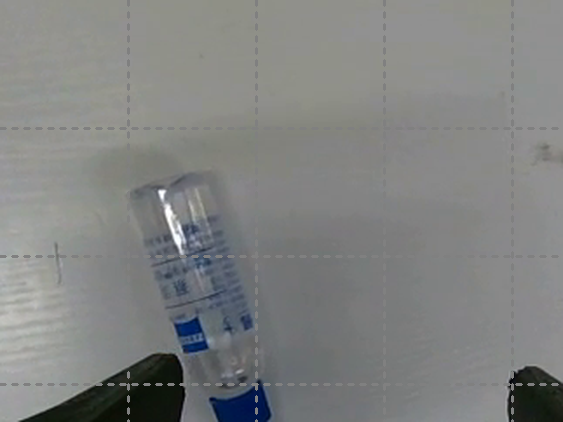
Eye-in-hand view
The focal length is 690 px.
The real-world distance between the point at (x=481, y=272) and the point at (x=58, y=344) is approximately 19.4 cm.
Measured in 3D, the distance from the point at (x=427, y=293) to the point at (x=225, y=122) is 12.1 cm.
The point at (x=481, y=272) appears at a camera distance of 32.7 cm.
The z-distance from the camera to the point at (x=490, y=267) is 32.8 cm.
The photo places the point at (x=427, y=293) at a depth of 32.0 cm.
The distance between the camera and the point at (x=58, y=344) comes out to 28.7 cm.
